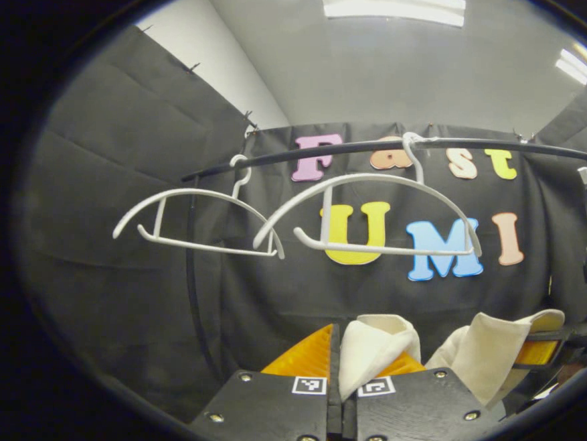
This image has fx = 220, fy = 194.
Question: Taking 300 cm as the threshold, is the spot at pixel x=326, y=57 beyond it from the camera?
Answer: no

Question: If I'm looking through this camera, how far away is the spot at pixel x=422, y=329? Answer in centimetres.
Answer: 65.7 cm or so.

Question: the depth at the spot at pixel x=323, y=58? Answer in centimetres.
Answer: 180.7 cm from the camera.

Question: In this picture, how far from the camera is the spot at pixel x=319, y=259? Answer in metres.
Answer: Roughly 0.919 m from the viewpoint.

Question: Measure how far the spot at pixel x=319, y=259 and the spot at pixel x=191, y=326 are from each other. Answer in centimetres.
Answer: The distance is about 70.9 cm.

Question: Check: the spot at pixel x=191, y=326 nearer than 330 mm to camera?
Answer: no

